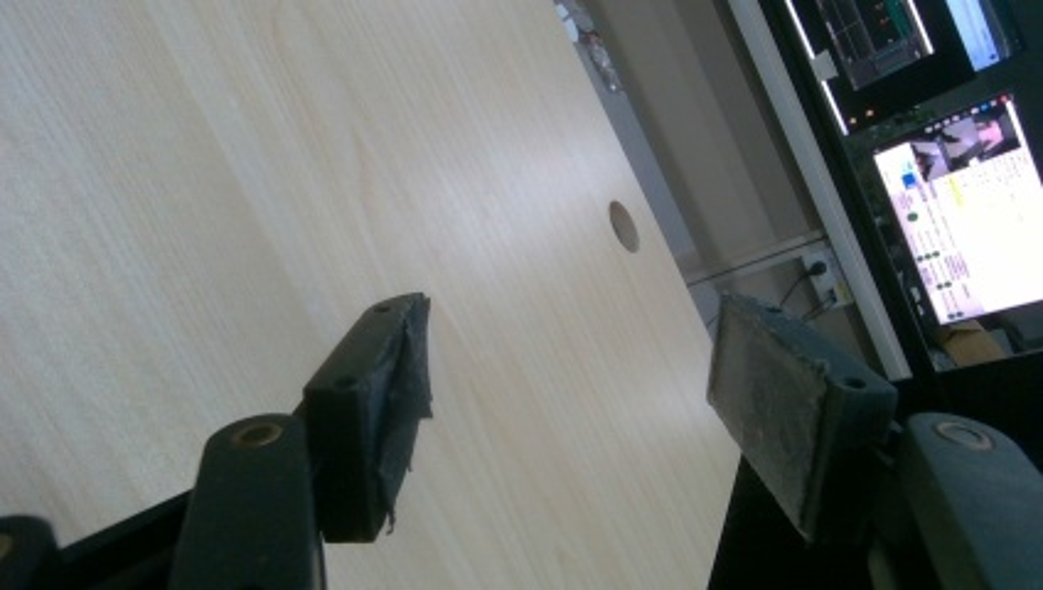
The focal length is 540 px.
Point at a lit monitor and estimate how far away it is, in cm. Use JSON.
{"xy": [972, 207], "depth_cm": 124.9}
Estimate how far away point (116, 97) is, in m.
0.177
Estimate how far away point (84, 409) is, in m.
0.146
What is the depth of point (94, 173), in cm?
16.5
